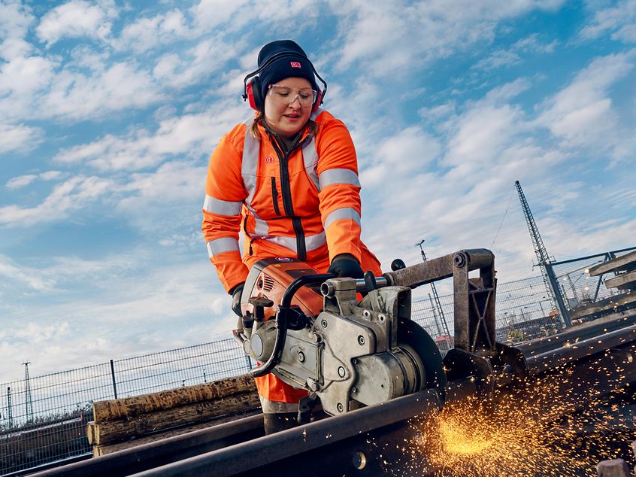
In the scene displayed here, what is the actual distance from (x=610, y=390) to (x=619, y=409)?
40 centimetres

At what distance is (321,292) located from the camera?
2.34 m

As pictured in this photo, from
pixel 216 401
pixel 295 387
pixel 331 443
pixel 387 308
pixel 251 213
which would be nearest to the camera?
pixel 331 443

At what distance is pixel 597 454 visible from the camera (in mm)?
1801

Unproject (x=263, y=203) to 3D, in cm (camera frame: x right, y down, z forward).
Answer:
(-33, -21, 292)

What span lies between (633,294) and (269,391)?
33.1 feet

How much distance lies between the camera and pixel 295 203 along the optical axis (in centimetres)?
287

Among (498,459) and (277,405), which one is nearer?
(498,459)

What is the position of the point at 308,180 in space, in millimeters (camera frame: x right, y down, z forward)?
(-57, -351, 2874)

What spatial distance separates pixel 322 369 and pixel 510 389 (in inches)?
35.3

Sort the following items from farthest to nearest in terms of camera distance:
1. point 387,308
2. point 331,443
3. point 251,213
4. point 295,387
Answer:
point 251,213 > point 295,387 > point 387,308 > point 331,443

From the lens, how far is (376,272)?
9.85 ft

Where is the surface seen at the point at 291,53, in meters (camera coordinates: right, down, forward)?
(-0.16, -1.11, 2.85)

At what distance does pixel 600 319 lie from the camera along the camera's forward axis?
34.3ft

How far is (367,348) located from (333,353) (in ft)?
0.83

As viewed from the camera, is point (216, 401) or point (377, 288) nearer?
point (377, 288)

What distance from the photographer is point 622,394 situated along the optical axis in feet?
9.82

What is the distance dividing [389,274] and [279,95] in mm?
1240

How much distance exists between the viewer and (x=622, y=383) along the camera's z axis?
2938 millimetres

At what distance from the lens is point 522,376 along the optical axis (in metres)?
2.27

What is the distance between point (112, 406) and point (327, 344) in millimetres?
3717

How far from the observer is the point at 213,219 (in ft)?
9.96

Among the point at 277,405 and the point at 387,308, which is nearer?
the point at 387,308
